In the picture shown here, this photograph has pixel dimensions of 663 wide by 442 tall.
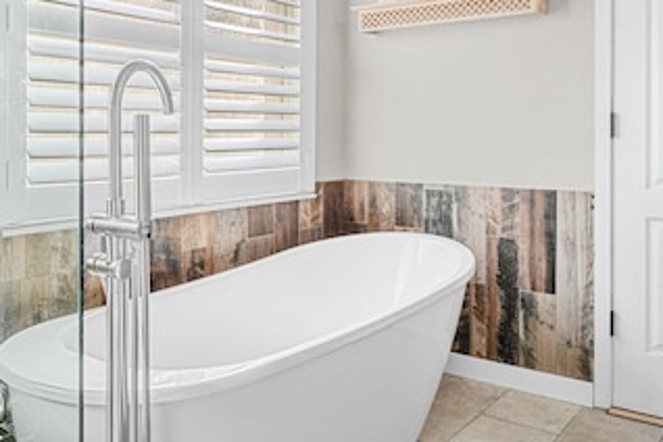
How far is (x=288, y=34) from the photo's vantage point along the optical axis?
116 inches

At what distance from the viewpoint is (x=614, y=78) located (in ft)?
7.91

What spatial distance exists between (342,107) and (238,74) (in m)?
0.70

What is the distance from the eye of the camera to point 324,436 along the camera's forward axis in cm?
182

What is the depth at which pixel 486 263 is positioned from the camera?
2859 mm

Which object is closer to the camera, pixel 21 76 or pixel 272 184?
pixel 21 76

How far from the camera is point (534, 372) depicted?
2769 millimetres

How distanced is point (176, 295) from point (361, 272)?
805 millimetres

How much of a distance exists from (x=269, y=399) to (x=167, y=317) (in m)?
0.82

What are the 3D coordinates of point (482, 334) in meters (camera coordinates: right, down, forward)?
(0.68, 0.50, 2.92)

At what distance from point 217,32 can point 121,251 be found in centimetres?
159

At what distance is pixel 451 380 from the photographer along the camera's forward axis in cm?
296

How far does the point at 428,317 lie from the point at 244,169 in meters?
1.12

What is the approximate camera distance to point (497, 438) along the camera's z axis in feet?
7.85

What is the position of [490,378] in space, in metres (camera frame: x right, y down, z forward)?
(0.70, 0.68, 2.90)

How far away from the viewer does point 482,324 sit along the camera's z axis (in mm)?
2915

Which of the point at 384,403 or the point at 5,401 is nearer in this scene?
the point at 5,401

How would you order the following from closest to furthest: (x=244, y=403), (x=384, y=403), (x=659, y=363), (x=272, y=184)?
(x=244, y=403) → (x=384, y=403) → (x=659, y=363) → (x=272, y=184)

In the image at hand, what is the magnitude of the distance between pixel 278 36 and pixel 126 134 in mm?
948

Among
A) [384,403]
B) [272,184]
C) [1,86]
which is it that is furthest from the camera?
[272,184]

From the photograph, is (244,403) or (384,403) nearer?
(244,403)

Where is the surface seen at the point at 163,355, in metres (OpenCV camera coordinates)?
(-0.54, 0.43, 2.31)

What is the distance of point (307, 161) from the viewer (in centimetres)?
309
